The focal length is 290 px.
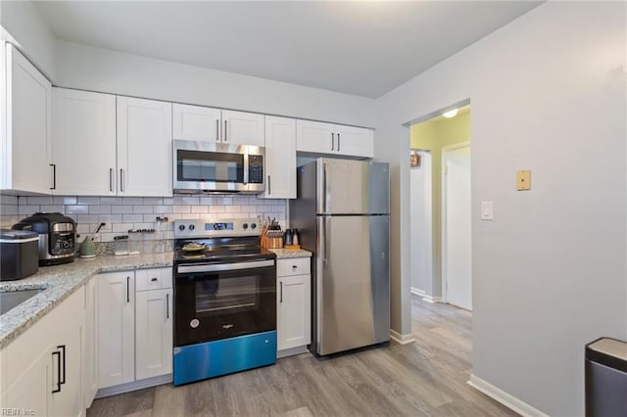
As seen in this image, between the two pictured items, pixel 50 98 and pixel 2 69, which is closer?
pixel 2 69

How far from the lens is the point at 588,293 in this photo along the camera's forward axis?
157cm

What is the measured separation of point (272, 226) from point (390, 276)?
1312mm

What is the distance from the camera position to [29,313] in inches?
43.3

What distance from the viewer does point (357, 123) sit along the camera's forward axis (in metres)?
3.20

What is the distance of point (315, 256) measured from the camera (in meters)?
2.62

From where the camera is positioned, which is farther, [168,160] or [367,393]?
[168,160]

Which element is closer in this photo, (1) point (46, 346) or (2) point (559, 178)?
(1) point (46, 346)

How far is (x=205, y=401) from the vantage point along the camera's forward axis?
1.99 metres

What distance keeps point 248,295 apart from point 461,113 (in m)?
3.41

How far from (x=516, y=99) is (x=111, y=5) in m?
2.63

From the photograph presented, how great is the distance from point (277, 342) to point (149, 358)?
976mm

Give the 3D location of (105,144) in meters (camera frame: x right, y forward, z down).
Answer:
(-1.63, 2.28, -0.50)

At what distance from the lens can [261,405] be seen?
1958 mm

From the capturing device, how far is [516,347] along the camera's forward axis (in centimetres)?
191

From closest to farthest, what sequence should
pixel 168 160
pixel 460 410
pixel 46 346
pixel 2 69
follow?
pixel 46 346, pixel 2 69, pixel 460 410, pixel 168 160

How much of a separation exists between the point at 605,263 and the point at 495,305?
716 millimetres

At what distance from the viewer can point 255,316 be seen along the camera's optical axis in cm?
240

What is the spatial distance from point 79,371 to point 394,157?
2.93m

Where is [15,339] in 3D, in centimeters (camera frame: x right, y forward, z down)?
(-99, 97, 44)

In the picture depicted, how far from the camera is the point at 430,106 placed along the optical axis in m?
2.57

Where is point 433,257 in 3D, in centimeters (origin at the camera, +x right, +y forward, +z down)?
(171, 415, 71)

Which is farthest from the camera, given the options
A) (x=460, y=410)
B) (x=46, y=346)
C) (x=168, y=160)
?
(x=168, y=160)
